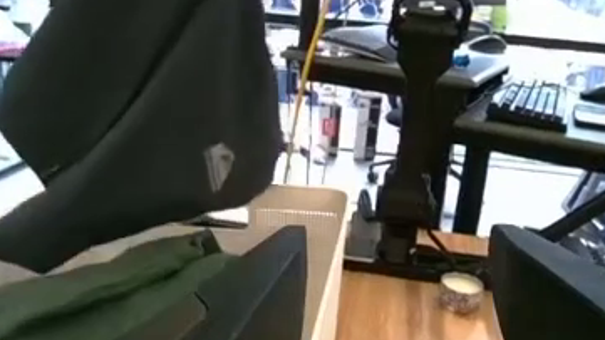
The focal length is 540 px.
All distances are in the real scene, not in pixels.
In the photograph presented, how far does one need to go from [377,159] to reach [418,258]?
243.1 centimetres

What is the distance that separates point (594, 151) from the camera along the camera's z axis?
3.173ft

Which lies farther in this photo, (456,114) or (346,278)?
(456,114)

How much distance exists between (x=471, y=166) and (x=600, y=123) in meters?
0.278

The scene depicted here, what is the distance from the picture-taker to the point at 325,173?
3223 mm

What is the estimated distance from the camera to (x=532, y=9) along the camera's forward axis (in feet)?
10.586

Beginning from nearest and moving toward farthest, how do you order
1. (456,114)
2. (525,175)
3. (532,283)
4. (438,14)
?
(532,283) → (438,14) → (456,114) → (525,175)

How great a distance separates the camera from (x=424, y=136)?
74.7 centimetres

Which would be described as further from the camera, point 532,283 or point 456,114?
point 456,114

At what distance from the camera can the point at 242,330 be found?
6.6cm

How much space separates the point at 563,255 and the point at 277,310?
1.80 inches

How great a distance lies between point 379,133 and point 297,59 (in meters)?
2.151

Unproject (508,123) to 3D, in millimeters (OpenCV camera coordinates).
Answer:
(412, -94, 1054)

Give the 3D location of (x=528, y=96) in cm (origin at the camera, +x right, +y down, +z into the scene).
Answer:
(49.3, -16.0, 114.4)

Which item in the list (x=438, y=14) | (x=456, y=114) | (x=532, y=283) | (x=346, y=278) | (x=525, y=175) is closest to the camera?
(x=532, y=283)

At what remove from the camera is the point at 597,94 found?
4.239 feet

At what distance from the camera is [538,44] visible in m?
3.250

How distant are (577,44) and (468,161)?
2.540m

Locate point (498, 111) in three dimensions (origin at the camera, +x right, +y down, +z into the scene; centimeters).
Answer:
(39.3, -11.7, 105.9)

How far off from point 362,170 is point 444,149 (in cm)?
220.9

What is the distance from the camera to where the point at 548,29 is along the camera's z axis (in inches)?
127.80

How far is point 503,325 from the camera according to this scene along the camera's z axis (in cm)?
9.4

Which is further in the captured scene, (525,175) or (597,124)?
(525,175)
